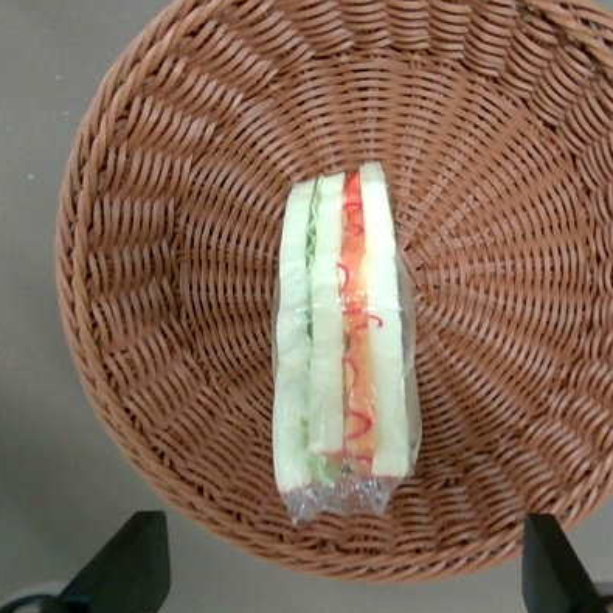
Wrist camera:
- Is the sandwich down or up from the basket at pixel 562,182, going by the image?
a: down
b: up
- a
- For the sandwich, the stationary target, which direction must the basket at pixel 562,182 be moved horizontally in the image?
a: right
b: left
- b
